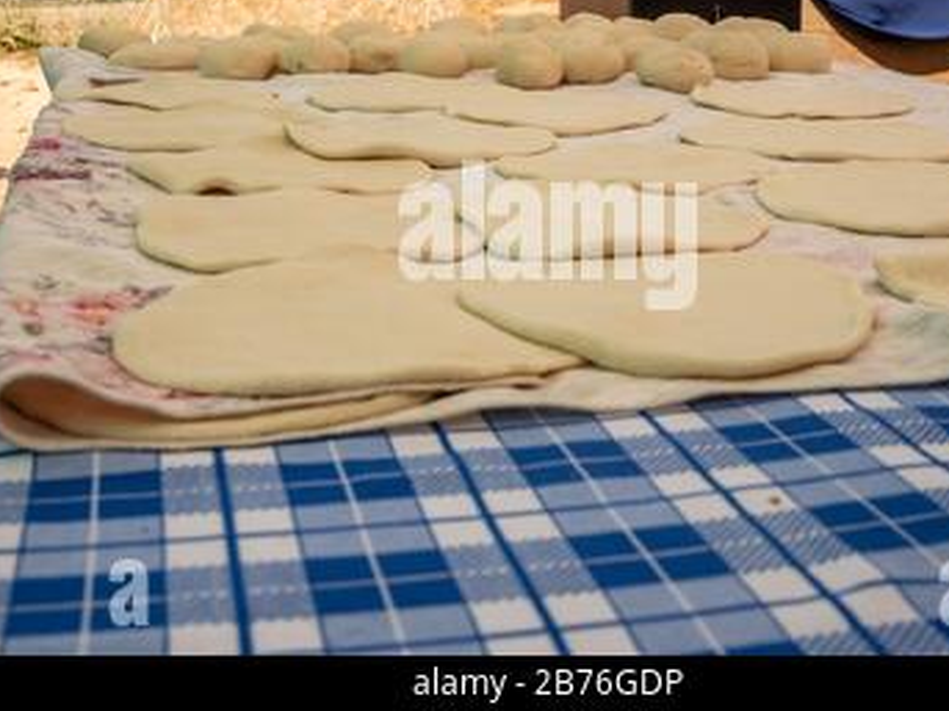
Operator: Compute the real length of the raw dough ball at (159, 53). Reply in plain English.
Robot: 0.3 ft end to end.
Operator: Measure the flattened dough round at (319, 336) for me, longest side. Reply in plain English.
Robot: close to 0.8 ft
Operator: Need depth of the raw dough ball at (159, 53) from the camera. Reply in plain English.
Robot: 5.9 ft or so.
Operator: What's the camera's distance to the flattened dough round at (319, 336)? Reply in plain English.
Robot: 3.5 ft, roughly.
